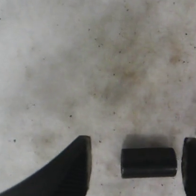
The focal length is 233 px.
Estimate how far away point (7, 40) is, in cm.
14.2
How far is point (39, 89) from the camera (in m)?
0.146
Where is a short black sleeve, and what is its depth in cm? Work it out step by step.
Position in the image: (148, 162)
Opposite edges: (120, 163), (176, 161)
Span in pixels = √((176 − 120)² + (163 − 161)²) = 56 px
True span ≈ 3.4 cm
Depth = focal length × true span / span in pixels = 233 × 3.4 / 56 = 14.1 cm
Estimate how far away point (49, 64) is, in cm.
14.5
